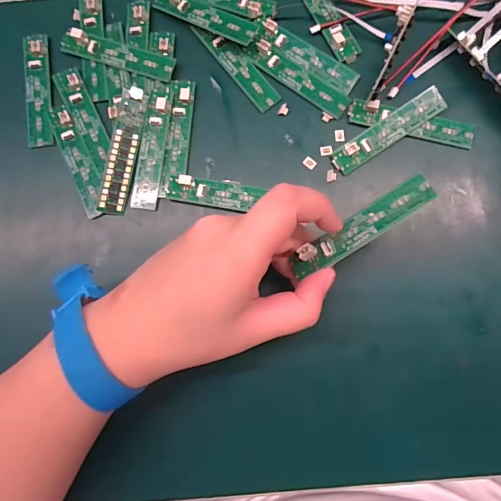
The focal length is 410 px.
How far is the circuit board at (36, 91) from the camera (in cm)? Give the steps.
Edges: (34, 35), (40, 148)
Real size ≈ 7.9 cm
Size in the image = √((40 − 34)² + (148 − 35)²) = 113 px
Distance from the camera = focal length × real size / size in the image = 410 × 7.9 / 113 = 28.7 cm
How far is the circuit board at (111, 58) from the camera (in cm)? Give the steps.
Edges: (63, 37), (172, 72)
Real size ≈ 8.0 cm
Size in the image = √((172 − 63)² + (72 − 37)²) = 114 px
Distance from the camera = focal length × real size / size in the image = 410 × 8.0 / 114 = 28.8 cm
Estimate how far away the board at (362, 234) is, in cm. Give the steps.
Edges: (293, 272), (432, 186)
Real size ≈ 8.5 cm
Size in the image = √((432 − 293)² + (272 − 186)²) = 163 px
Distance from the camera = focal length × real size / size in the image = 410 × 8.5 / 163 = 21.4 cm
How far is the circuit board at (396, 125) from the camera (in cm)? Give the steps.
Edges: (333, 165), (441, 96)
Real size ≈ 8.7 cm
Size in the image = √((441 − 333)² + (165 − 96)²) = 128 px
Distance from the camera = focal length × real size / size in the image = 410 × 8.7 / 128 = 27.9 cm
